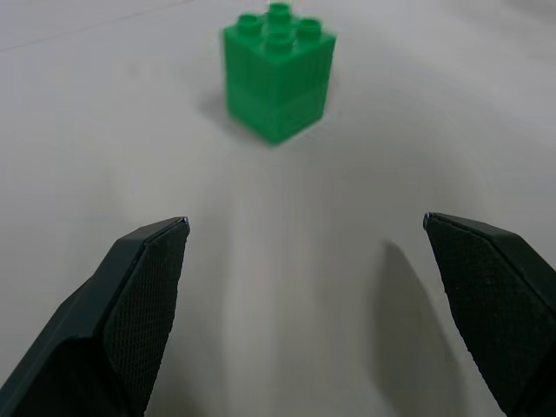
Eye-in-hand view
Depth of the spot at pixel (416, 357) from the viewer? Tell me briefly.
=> 9 centimeters, roughly.
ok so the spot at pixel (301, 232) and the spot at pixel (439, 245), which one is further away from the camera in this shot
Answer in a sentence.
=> My answer is the spot at pixel (301, 232).
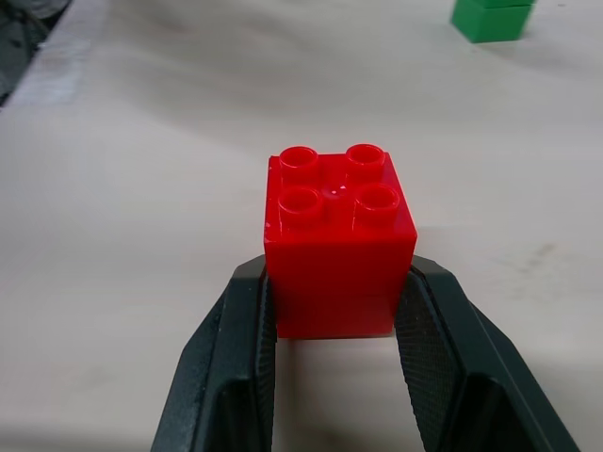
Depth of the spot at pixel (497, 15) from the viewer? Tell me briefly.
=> 20 centimeters, roughly.
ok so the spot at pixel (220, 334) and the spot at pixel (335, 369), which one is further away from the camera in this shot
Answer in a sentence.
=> My answer is the spot at pixel (335, 369).
